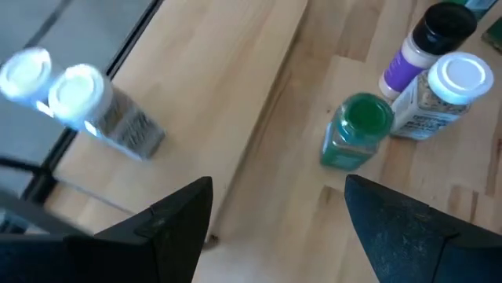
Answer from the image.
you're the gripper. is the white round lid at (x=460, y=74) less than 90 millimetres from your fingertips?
No.

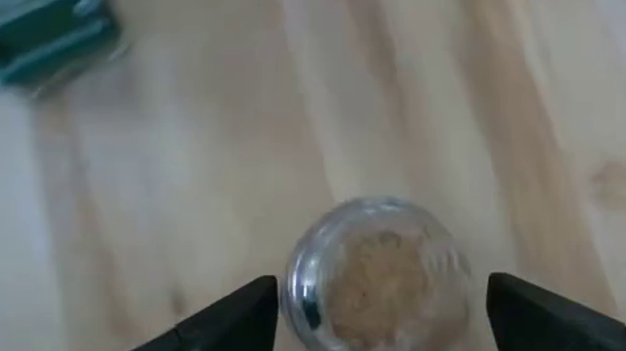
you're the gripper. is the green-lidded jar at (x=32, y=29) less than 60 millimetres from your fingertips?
No.

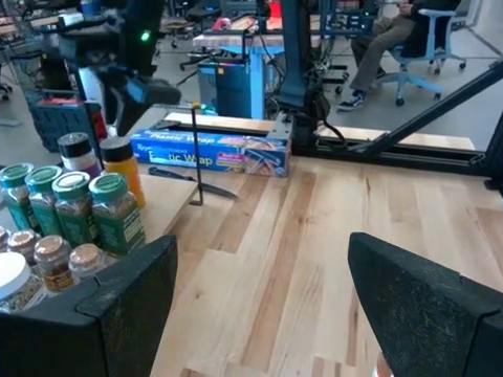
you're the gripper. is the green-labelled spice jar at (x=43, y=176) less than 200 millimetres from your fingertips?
No.

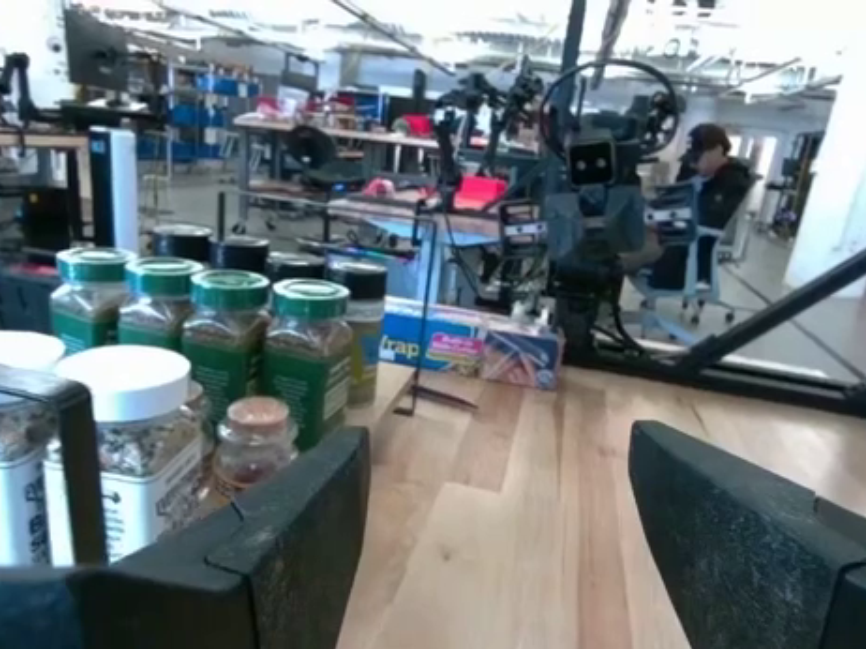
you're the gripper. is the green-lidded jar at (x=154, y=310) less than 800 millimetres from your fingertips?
Yes.

